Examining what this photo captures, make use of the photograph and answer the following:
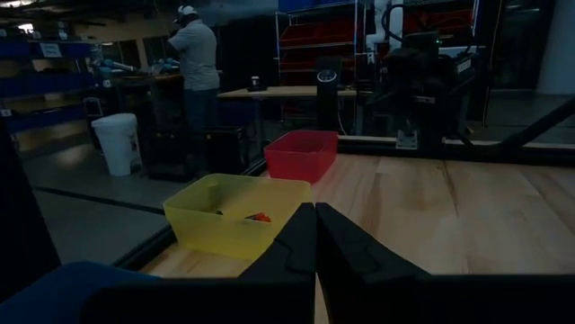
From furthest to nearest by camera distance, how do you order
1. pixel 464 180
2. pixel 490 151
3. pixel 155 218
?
pixel 155 218 > pixel 490 151 > pixel 464 180

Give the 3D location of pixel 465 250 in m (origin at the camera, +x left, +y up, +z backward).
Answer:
(-0.227, -0.110, -0.371)

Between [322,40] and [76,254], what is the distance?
336.4 centimetres

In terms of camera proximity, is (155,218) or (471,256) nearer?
(471,256)

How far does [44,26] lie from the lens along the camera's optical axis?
3560 mm

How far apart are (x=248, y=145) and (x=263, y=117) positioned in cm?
88.4

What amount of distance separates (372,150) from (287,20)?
3.588m

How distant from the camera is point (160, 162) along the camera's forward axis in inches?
120.75

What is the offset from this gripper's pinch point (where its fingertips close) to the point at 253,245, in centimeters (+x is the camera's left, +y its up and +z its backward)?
(5.6, -8.5, -26.6)

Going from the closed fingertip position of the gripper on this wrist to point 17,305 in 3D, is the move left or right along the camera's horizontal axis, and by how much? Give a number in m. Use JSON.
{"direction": "left", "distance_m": 0.243}

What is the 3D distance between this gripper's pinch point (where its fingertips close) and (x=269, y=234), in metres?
0.265

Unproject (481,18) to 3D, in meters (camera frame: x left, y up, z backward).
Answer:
(-2.100, 1.601, -3.152)

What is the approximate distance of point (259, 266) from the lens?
61 mm

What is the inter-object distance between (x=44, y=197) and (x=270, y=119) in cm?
258.9

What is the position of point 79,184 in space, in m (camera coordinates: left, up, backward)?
(2.220, -0.203, -3.044)

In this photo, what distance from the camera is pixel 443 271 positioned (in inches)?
13.31

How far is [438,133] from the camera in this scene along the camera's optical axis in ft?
2.259

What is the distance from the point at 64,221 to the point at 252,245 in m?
2.589

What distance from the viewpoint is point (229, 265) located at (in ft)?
1.215

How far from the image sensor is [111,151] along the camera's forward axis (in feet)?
10.341

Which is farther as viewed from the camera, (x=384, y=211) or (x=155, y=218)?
(x=155, y=218)

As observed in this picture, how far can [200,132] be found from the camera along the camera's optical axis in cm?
278.4

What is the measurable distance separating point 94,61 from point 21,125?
1.131 metres

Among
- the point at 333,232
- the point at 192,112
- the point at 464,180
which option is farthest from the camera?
the point at 192,112

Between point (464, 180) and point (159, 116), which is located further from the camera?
point (159, 116)

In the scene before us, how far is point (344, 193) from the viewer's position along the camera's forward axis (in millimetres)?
549

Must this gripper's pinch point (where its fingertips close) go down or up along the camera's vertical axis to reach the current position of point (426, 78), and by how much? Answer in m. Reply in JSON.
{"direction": "up", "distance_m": 0.189}
